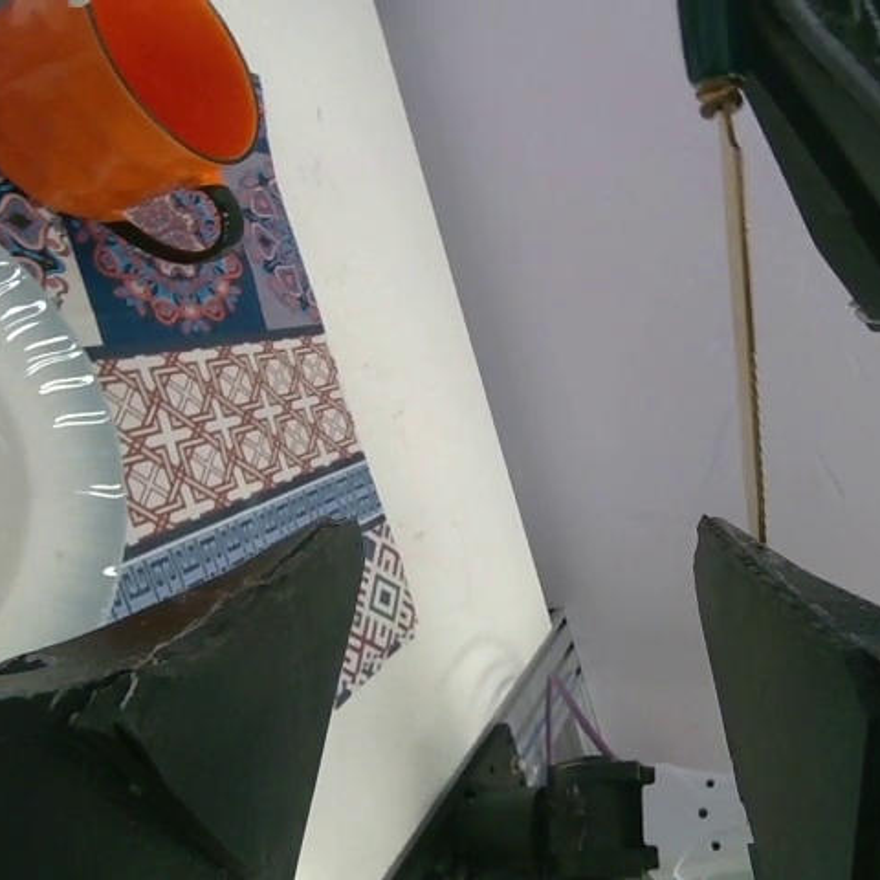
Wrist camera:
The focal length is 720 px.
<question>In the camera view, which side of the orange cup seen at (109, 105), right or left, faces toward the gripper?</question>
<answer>right</answer>
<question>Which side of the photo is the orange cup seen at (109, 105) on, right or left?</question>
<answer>left</answer>
